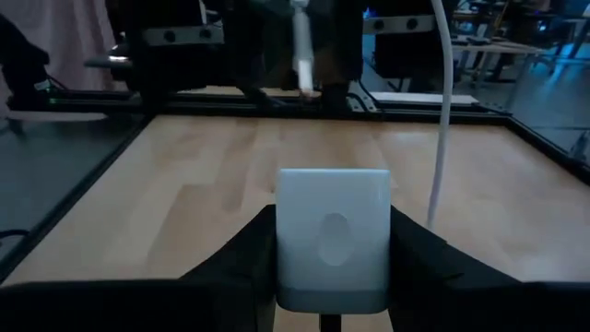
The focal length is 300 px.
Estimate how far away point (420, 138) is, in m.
0.57
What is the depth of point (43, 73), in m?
0.62
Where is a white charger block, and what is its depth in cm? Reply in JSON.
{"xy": [333, 201], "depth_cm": 8.2}
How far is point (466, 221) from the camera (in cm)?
37.5
